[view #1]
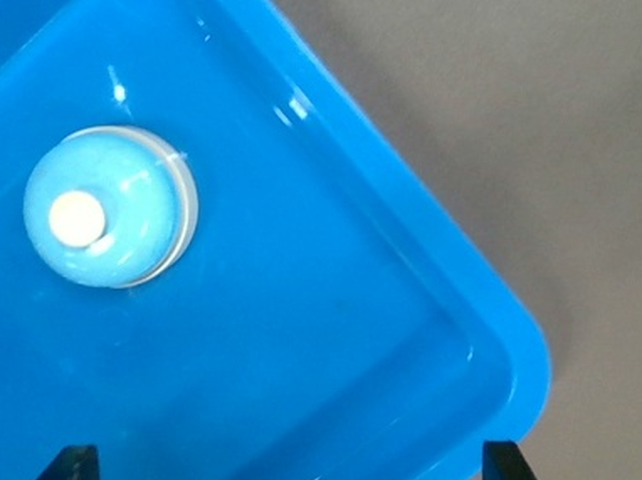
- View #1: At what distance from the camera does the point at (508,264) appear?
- About 265 millimeters.
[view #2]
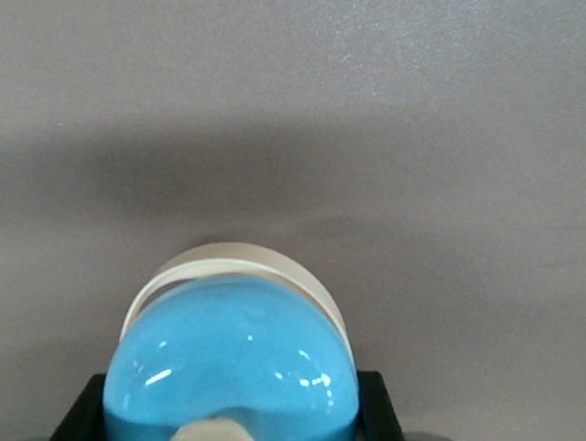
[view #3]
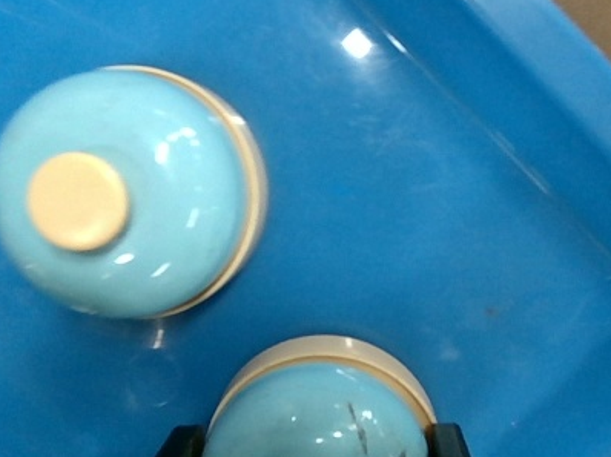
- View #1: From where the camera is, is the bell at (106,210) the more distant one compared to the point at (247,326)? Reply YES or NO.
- NO
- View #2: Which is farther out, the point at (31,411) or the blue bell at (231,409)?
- The more distant is the point at (31,411).
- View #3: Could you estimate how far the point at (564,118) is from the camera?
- 129 millimeters from the camera.
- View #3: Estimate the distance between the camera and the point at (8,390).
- 176 millimeters or so.
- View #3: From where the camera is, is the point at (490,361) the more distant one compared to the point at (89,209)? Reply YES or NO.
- YES
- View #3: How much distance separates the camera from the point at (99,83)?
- Roughly 136 millimeters.
